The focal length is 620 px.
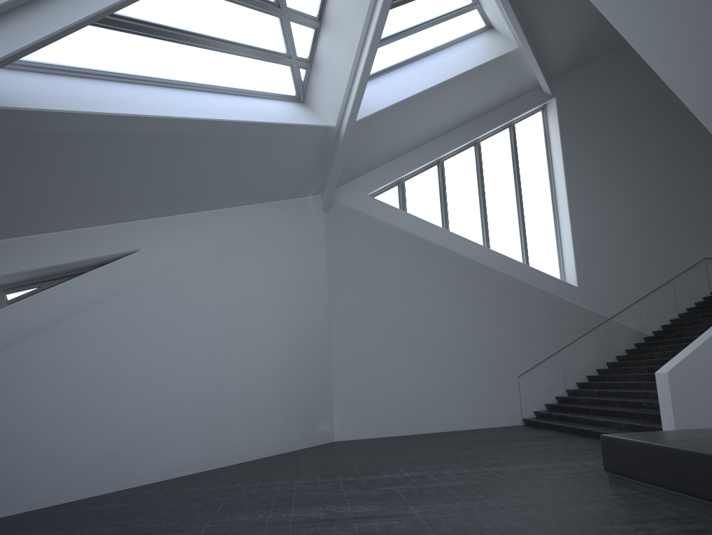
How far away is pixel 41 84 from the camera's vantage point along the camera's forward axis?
799 cm

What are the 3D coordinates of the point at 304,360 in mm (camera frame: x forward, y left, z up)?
(13844, 1147, -2084)

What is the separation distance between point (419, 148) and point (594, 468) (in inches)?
406

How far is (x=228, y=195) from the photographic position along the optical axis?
473 inches

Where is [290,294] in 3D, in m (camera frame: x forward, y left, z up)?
(13.68, 1.44, -0.59)

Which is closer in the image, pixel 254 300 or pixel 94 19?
pixel 94 19

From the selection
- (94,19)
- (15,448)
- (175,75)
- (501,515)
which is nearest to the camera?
(501,515)

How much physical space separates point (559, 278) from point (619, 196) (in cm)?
330

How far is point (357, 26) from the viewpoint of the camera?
1220 cm

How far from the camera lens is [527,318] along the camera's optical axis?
56.1ft

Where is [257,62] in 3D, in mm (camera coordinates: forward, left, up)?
(11989, 1899, 3953)

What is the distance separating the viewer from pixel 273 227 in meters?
13.4

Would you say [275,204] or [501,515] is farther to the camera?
[275,204]

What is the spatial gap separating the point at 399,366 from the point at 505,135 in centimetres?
802

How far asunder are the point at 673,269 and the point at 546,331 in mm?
5350

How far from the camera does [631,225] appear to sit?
62.5 ft

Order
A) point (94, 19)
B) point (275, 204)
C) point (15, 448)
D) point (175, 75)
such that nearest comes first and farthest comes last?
point (94, 19) < point (15, 448) < point (175, 75) < point (275, 204)

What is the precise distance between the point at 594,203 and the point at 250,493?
14461 mm

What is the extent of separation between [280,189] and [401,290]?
4.34 metres

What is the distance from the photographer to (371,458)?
1113cm

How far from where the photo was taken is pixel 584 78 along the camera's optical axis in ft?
64.0

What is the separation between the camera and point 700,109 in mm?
11719

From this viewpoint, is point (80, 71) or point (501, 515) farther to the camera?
point (80, 71)
